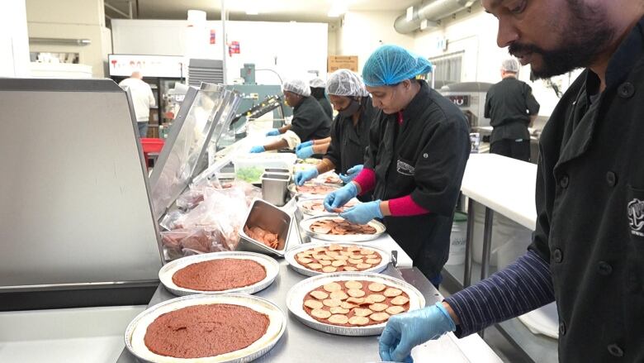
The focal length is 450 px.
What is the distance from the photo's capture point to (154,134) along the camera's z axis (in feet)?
30.7

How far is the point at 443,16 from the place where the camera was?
8234mm

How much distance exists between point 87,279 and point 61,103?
52 centimetres

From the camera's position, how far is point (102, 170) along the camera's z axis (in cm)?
112

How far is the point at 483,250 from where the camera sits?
3068 millimetres

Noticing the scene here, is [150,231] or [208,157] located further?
[208,157]

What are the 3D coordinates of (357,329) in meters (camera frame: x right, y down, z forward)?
(0.08, 0.36, 1.08)

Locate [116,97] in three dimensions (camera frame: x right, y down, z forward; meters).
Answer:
(-0.47, -0.19, 1.02)

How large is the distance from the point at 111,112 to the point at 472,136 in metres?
4.44

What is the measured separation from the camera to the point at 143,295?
1303 millimetres

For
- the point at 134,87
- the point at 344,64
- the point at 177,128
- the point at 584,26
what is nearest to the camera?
the point at 584,26

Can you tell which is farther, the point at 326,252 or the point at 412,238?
the point at 412,238

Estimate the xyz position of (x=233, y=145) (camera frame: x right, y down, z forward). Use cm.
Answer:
(-75, -30, 377)

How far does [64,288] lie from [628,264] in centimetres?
132

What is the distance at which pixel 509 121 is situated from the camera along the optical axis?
5.47m

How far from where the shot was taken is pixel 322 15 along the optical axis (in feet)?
35.8

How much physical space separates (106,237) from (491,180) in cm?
248

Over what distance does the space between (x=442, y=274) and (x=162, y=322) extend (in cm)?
301

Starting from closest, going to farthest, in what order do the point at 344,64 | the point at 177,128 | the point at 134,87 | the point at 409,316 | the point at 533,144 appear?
the point at 409,316 < the point at 177,128 < the point at 533,144 < the point at 134,87 < the point at 344,64

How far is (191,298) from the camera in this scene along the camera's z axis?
1229 mm

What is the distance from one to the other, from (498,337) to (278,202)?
1.75m

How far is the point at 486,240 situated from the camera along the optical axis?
3012 mm

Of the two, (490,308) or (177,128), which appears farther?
(177,128)
